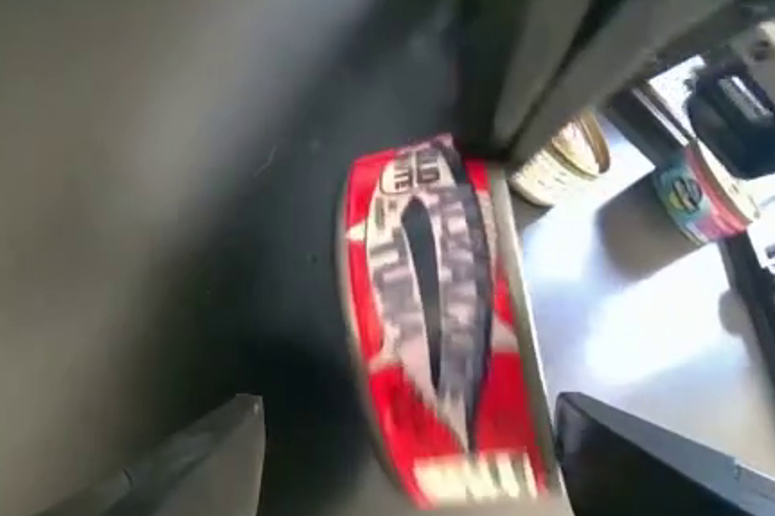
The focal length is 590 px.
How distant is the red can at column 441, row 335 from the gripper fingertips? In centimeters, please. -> about 1.9 cm
